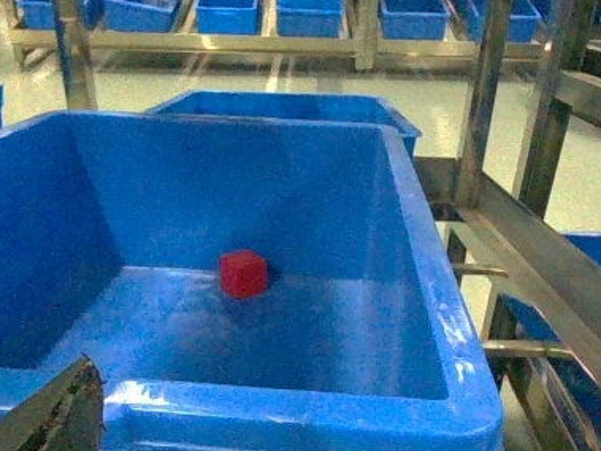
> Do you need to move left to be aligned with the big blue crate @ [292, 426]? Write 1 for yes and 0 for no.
1
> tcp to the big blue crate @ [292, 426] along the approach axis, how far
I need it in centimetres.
~6.1 centimetres
